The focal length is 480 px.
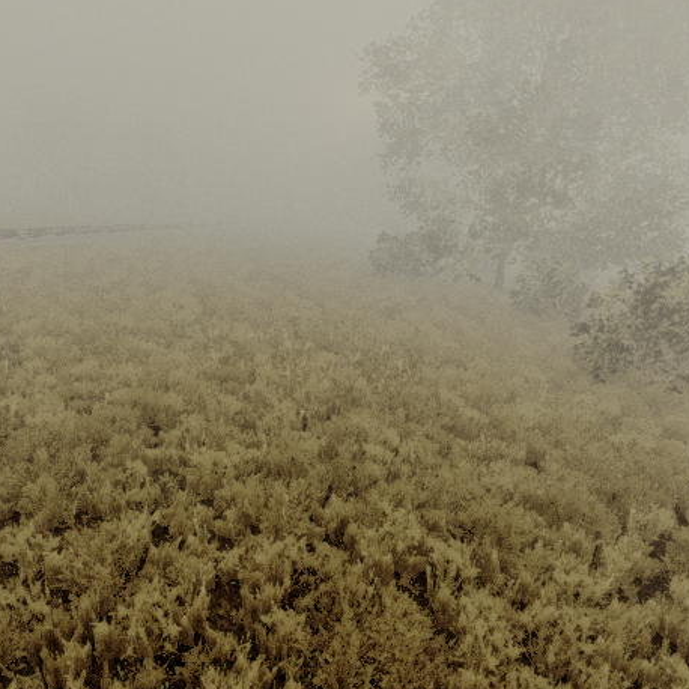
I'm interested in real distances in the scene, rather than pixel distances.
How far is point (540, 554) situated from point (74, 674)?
15.3 ft

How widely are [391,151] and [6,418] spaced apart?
74.3 ft

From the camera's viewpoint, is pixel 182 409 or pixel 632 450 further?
pixel 632 450

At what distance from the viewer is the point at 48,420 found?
6.30m

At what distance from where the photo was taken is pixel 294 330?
12.8m

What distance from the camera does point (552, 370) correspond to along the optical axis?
12289mm

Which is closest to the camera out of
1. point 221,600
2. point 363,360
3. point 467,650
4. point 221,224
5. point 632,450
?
point 467,650

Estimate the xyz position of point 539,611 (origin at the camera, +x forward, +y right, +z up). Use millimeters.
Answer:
(4294, 1687, -2351)

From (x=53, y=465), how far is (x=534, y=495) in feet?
20.0

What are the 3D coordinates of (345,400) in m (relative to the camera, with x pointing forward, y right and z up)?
(8.66, -0.02, -1.03)

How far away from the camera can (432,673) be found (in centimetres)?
371

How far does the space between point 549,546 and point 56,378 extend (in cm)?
808

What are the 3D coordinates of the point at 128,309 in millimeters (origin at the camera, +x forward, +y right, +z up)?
(13257, -6192, 994)

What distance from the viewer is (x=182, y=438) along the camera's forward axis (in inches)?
282

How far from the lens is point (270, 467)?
6.33 meters

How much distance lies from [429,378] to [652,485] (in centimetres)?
435

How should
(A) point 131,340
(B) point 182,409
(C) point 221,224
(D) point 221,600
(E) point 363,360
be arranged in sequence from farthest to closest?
(C) point 221,224 → (E) point 363,360 → (A) point 131,340 → (B) point 182,409 → (D) point 221,600

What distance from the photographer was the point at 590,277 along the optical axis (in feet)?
110

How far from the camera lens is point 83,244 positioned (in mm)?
24100

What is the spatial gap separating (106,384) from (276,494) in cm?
439

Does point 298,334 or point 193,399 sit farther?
point 298,334

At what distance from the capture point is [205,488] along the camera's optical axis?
19.2 ft

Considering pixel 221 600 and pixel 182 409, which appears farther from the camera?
pixel 182 409
